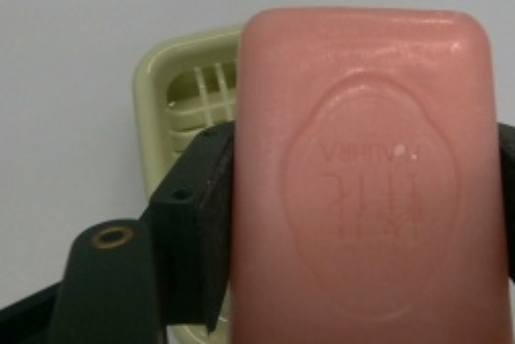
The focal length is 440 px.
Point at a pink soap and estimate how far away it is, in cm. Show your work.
Position in the image: (369, 271)
Endpoints: (235, 190), (499, 190)
Span in the image = 499 - 235 = 264 px
Actual span: about 4.9 cm
Depth = focal length * actual span / span in the image = 440 * 4.9 / 264 = 8.2 cm
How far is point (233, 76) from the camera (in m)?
0.193
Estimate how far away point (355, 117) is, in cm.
8.0
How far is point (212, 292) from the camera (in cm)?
7.4
